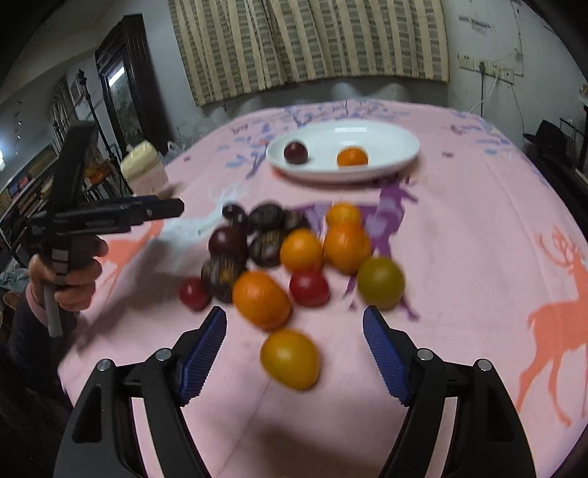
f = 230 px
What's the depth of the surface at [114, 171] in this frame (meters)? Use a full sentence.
Seen from the camera, the surface at [114, 171] lies at a depth of 1.666 m.
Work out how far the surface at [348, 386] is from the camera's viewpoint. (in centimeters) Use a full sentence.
The range from the camera to the surface at [348, 386] is 12.6 cm.
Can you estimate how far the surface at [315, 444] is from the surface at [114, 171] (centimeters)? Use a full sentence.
The direct distance between the surface at [114, 171] and the surface at [315, 444] works out to 260.5 cm.
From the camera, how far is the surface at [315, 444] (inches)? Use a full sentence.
The surface at [315, 444] sits 4.0 in from the camera.
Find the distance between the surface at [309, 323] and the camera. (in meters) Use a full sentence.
The range from the camera to the surface at [309, 323] is 0.168 m.
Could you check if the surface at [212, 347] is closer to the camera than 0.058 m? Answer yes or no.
No.
